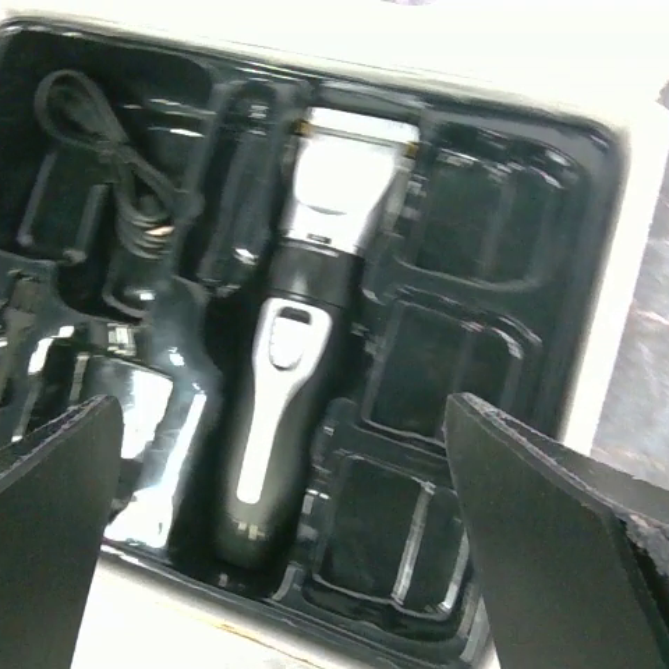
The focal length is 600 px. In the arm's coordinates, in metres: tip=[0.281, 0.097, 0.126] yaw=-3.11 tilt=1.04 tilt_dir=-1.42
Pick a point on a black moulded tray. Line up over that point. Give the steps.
Black moulded tray: at (485, 250)
Where the gripper would land: (322, 410)
Gap right in the picture ≈ 0.059 m
Gap up in the picture ≈ 0.056 m
Picture right, in the arm's axes = (cos(yaw), sin(yaw)) = (cos(-3.11), sin(-3.11)) = (-1.000, -0.032)
Picture up, in the arm's axes = (-sin(yaw), cos(yaw)) = (0.032, -1.000)
Move = gap right · picture right + gap up · picture up = 0.059 · (-1.000, -0.032) + 0.056 · (0.032, -1.000) = (-0.057, -0.058) m
Target = tip + move = (0.281, 0.097) + (-0.057, -0.058) = (0.224, 0.039) m
Distance to move = √((-0.057)² + (-0.058)²) = 0.081 m
Lined up before the move (within 0.02 m)? 0.081 ≥ 0.02, so no
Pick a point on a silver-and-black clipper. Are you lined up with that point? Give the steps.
Silver-and-black clipper: at (354, 147)
Where the gripper would land: (322, 410)
Gap right in the picture ≈ 0.013 m
Gap up in the picture ≈ 0.101 m
Picture right, in the arm's axes = (cos(yaw), sin(yaw)) = (cos(-3.11), sin(-3.11)) = (-1.000, -0.032)
Picture up, in the arm's axes = (-sin(yaw), cos(yaw)) = (0.032, -1.000)
Move = gap right · picture right + gap up · picture up = 0.013 · (-1.000, -0.032) + 0.101 · (0.032, -1.000) = (-0.010, -0.101) m
Target = tip + move = (0.281, 0.097) + (-0.010, -0.101) = (0.271, -0.004) m
Distance to move = √((-0.010)² + (-0.101)²) = 0.101 m
Lined up (within 0.02 m)? 0.101 ≥ 0.02, so no
